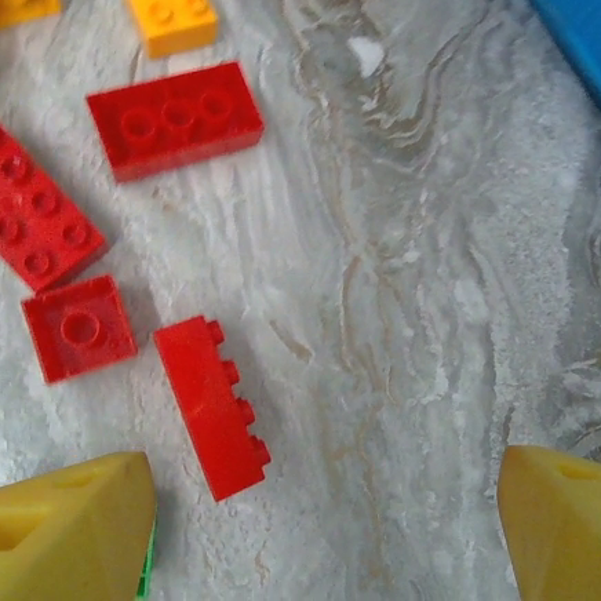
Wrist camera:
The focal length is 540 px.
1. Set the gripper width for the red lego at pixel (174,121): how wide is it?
1.4 inches
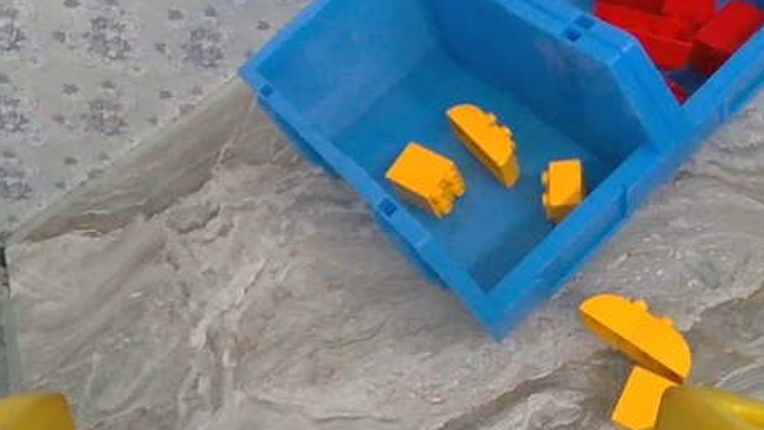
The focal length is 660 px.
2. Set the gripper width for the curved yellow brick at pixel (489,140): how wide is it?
1.1 inches
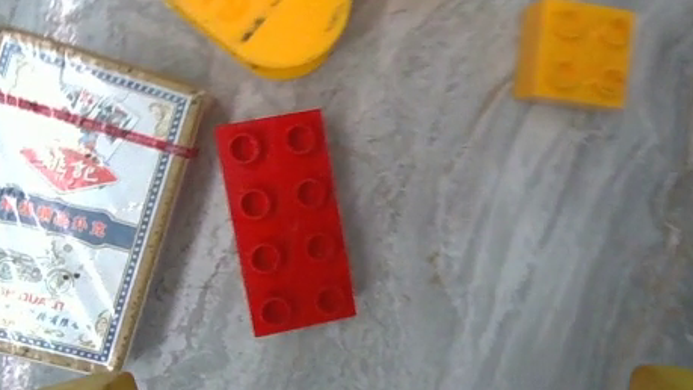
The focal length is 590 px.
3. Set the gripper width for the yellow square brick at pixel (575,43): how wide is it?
1.4 inches
